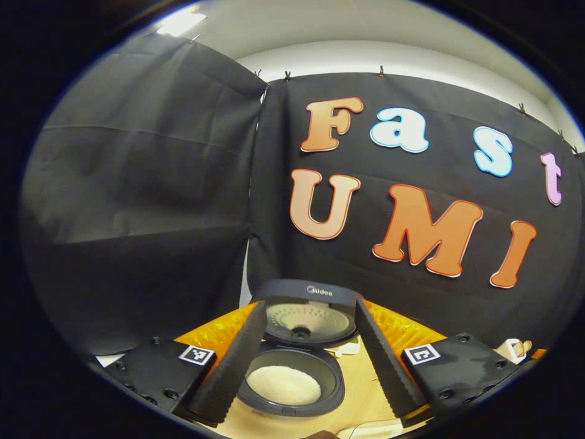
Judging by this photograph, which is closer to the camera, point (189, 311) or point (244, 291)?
point (189, 311)

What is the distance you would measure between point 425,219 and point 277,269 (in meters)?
0.804

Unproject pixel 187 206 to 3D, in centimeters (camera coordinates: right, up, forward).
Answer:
(-42.3, 6.1, 70.0)

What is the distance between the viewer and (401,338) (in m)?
0.078

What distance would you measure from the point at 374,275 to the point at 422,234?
0.250 metres

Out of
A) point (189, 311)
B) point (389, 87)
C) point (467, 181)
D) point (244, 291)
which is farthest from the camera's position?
point (244, 291)

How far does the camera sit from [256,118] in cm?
97.7

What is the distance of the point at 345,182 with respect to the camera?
0.730m

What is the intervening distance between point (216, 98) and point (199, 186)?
0.492m

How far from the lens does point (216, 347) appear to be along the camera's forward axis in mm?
80

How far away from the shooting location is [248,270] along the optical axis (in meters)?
1.102

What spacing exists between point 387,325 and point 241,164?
0.990 metres

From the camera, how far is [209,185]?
0.786m

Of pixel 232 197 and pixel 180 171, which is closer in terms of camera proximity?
pixel 180 171

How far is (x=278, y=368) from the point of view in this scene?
0.357 metres

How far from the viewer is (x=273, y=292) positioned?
10.24 inches

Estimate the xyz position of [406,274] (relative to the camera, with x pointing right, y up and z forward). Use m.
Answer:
(0.403, -0.224, 0.583)
